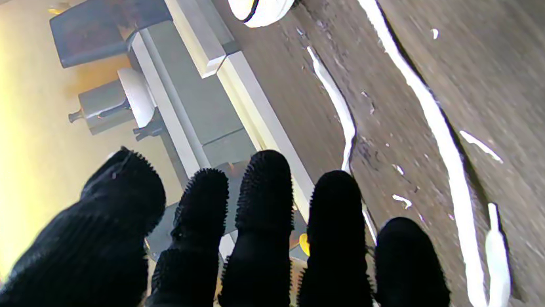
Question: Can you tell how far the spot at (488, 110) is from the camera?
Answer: Roughly 16.0 cm

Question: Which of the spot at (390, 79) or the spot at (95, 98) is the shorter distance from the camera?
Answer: The spot at (390, 79)

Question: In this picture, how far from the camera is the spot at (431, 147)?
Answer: Roughly 21.2 cm

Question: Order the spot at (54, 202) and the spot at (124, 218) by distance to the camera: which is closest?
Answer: The spot at (124, 218)

